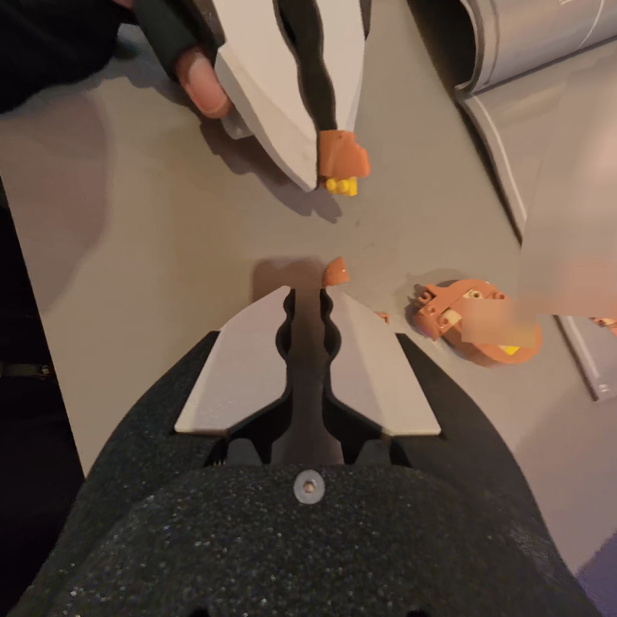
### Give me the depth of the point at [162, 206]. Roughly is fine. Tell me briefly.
Approximately 18 cm.

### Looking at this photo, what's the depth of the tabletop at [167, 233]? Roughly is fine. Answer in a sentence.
I'd estimate 18 cm.

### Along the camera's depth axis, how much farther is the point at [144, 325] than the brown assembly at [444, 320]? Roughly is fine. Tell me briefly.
4 cm more distance.

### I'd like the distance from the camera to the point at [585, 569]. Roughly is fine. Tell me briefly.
Maybe 13 cm.

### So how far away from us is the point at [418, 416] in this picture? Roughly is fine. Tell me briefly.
7 cm from the camera.

